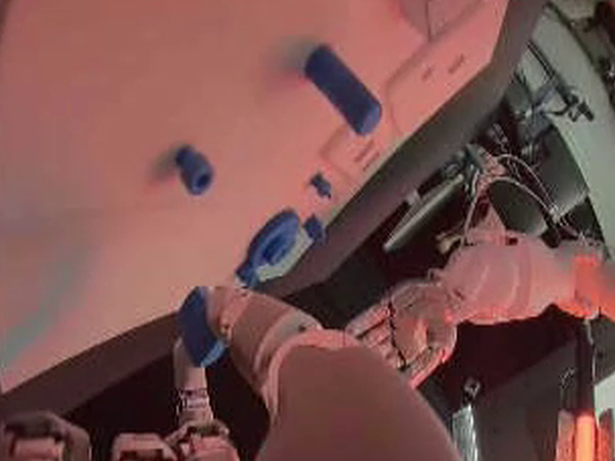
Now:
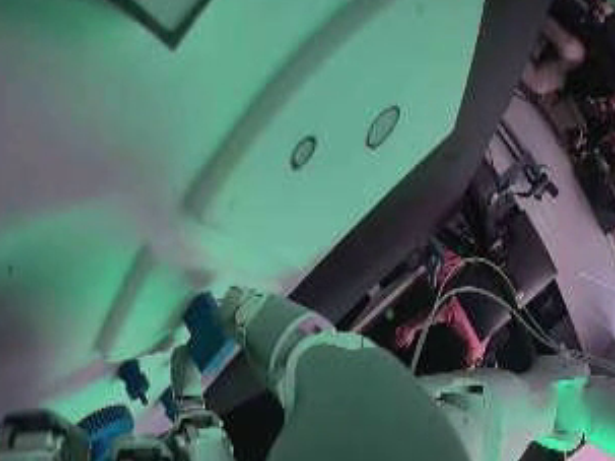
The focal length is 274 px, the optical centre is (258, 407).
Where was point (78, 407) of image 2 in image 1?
[286, 196]
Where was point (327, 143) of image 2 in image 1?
[434, 71]
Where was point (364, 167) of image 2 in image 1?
[443, 83]
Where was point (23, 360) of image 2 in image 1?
[306, 135]
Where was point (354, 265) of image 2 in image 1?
[419, 151]
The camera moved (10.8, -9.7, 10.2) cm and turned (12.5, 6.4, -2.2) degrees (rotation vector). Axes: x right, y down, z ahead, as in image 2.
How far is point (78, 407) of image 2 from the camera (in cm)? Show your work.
Match in image 1: (286, 196)
Lens distortion: too large to triangulate
Depth by eye ≈ 13.8 cm
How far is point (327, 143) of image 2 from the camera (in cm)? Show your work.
Match in image 1: (434, 71)
Lens distortion: too large to triangulate
Depth by eye ≈ 8.8 cm
